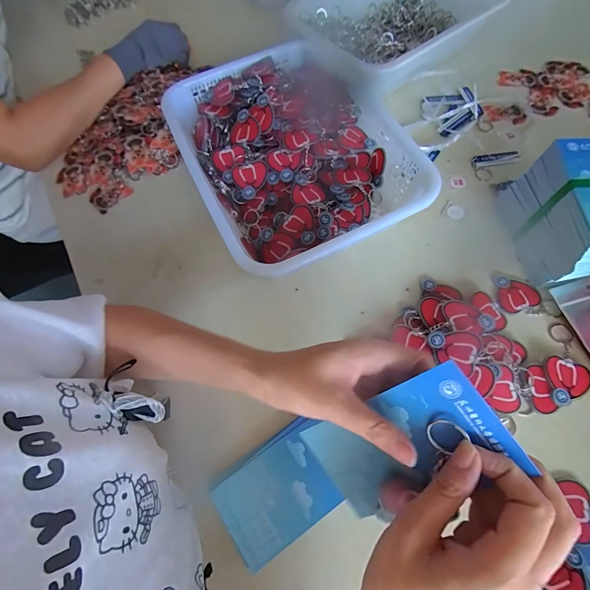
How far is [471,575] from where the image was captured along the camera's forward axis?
0.152m

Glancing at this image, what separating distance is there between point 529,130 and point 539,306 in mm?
312

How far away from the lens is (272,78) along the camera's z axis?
465 mm

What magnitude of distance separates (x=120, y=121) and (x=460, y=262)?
568mm

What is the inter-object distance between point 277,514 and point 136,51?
0.718 meters

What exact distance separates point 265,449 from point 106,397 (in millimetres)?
163

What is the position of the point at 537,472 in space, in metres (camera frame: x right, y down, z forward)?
(0.137, 0.100, 0.178)

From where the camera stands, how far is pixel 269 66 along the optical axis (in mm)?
466

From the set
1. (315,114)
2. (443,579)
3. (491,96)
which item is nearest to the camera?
(443,579)

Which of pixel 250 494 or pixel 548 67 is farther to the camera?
pixel 548 67

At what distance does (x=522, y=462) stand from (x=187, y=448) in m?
0.296

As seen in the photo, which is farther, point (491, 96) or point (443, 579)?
point (491, 96)

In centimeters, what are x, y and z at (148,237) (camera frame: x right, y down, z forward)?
(-21.7, -8.5, 46.7)

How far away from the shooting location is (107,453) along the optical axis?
0.223 meters

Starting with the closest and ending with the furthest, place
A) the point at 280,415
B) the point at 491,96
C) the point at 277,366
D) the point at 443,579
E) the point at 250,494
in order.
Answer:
the point at 443,579 → the point at 277,366 → the point at 250,494 → the point at 280,415 → the point at 491,96

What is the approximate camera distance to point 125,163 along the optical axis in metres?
0.499

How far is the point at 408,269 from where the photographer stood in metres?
0.416

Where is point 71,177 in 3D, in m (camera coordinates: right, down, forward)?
(-0.363, -0.191, 0.510)

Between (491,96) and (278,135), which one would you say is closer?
(278,135)

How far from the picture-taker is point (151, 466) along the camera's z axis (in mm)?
252

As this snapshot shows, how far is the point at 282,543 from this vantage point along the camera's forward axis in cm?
29.3

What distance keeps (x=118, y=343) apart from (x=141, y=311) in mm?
40

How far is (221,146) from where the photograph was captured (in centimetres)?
46.3
